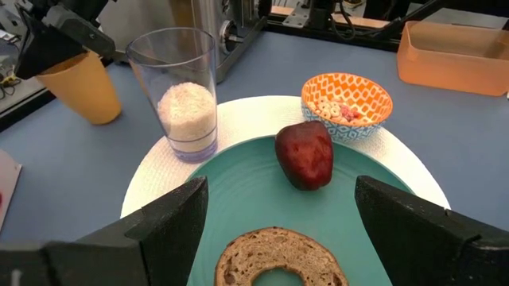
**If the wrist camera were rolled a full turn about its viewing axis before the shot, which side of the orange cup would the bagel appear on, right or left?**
Right

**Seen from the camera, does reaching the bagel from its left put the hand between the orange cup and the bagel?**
Yes

